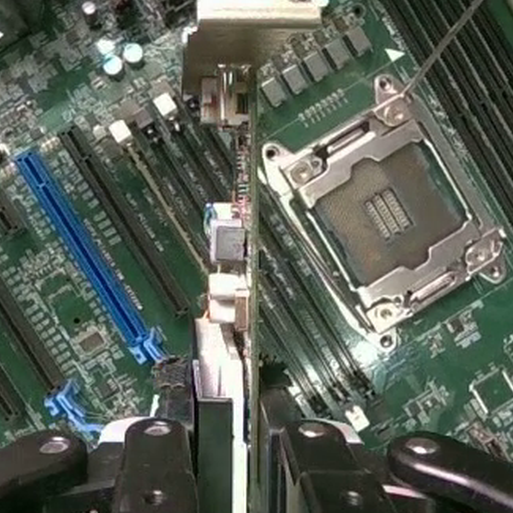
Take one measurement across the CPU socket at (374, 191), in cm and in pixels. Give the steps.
Actual size ≈ 8.4 cm
Opposite edges: (338, 128), (437, 299)
Apparent size = sqrt((437 - 338)^2 + (299 - 128)^2) = 198 px
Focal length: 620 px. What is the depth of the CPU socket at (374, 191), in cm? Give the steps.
Depth = focal length * actual size / apparent size = 620 * 8.4 / 198 = 26.3 cm
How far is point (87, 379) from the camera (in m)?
0.262
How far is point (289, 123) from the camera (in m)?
0.261
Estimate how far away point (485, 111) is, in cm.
26.1
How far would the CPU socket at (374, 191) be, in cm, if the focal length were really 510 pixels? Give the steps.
Depth = focal length * actual size / apparent size = 510 * 8.4 / 198 = 21.6 cm
